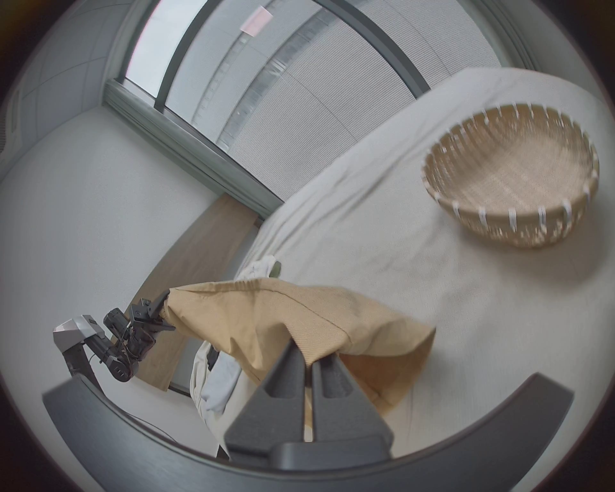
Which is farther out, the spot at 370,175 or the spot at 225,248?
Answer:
The spot at 225,248
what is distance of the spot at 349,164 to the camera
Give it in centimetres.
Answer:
74.7 cm
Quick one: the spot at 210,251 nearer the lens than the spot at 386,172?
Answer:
No
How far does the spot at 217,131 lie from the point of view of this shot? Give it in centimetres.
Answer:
114.6 cm
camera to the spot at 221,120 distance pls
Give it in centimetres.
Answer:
107.1 cm
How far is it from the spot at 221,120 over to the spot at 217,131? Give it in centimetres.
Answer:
11.3 cm
